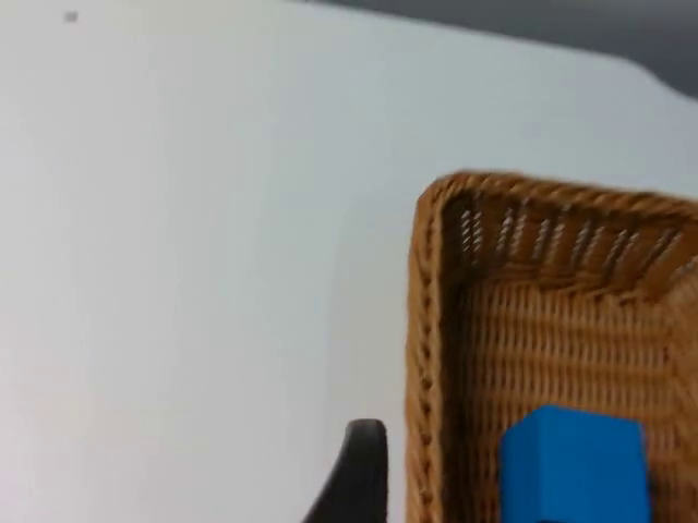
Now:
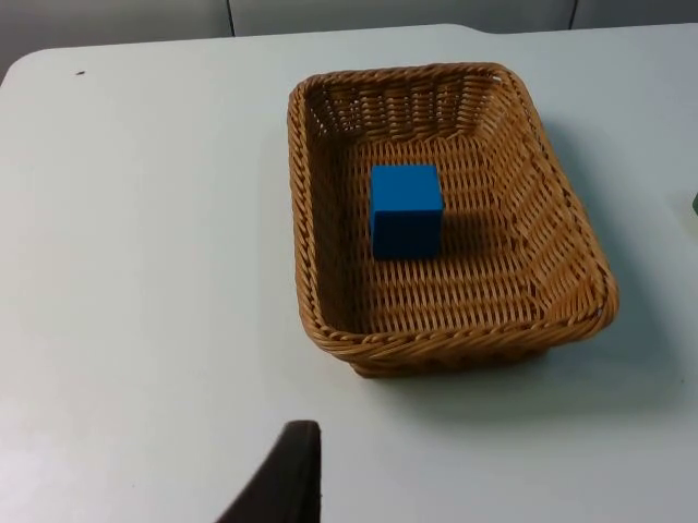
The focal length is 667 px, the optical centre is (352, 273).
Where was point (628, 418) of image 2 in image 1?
out of view
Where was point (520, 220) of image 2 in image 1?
out of view
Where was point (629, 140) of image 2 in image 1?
out of view
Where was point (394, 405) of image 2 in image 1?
out of view
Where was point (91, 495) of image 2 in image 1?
out of view
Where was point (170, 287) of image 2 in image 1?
out of view
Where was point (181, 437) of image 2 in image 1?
out of view
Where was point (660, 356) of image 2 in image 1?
out of view
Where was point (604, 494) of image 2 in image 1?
out of view
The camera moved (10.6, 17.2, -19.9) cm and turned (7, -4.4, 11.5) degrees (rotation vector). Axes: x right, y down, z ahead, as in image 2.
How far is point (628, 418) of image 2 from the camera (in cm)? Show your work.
Same point in image 1: out of view, so can't triangulate
Estimated depth ≈ 43.6 cm
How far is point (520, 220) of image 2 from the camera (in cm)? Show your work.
Same point in image 1: out of view, so can't triangulate
Estimated depth ≈ 52.4 cm
